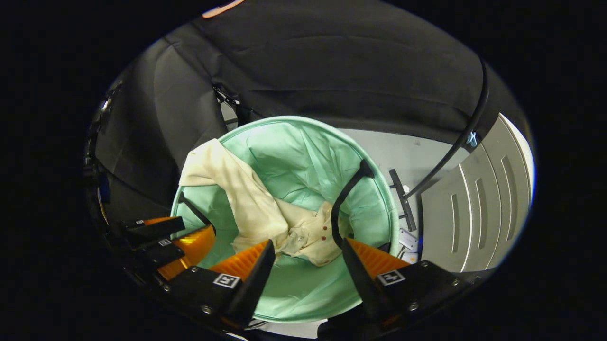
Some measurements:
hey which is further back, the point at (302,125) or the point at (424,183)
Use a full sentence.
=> Between the point at (302,125) and the point at (424,183), the greater distance from the camera belongs to the point at (424,183).
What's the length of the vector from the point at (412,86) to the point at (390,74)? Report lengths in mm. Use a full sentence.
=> A straight line from the point at (412,86) to the point at (390,74) would be 145mm long.
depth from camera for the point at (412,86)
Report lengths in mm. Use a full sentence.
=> From where the picture was taken, the point at (412,86) is about 498mm away.
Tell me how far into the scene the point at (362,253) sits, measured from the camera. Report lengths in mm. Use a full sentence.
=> The point at (362,253) sits 107mm from the camera.
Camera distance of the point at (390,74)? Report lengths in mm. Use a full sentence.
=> Relative to the camera, the point at (390,74) sits at a depth of 482mm.
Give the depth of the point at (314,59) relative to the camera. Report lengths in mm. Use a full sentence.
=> Measured from the camera, the point at (314,59) is 512mm away.
